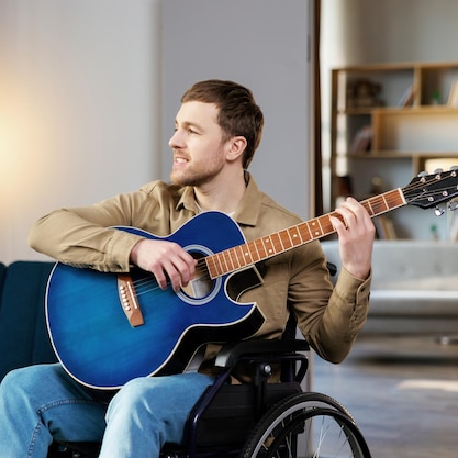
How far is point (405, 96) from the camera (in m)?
8.547
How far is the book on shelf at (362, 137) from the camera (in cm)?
868.0
